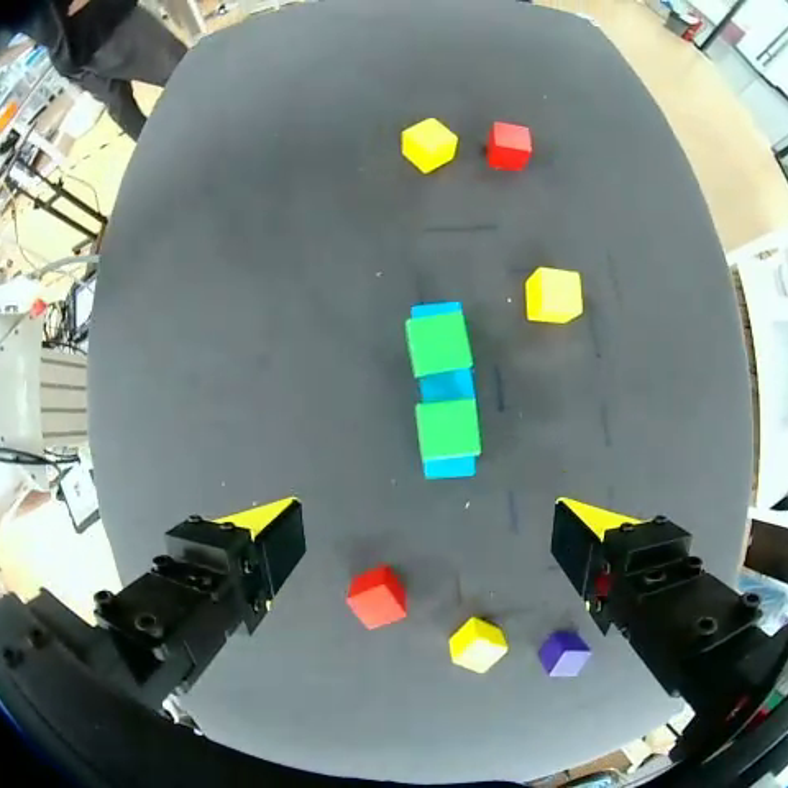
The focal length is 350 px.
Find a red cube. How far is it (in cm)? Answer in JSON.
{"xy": [508, 140], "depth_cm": 22.4}
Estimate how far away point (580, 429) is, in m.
0.244
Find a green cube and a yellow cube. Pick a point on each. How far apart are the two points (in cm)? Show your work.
Green cube: pixel (439, 345), depth ≈ 17.7 cm
Yellow cube: pixel (427, 143), depth ≈ 21.7 cm
Gap across the image ≈ 16.1 cm
Depth gap = 21.7 - 17.7 = 4.0 cm
Total distance = sqrt(gap across the image^2 + depth gap^2) = sqrt(16.1^2 + 4.0^2) = 16.6 cm
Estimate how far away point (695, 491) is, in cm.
25.2
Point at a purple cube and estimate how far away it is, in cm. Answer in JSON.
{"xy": [563, 652], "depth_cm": 20.2}
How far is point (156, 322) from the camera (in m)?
0.216
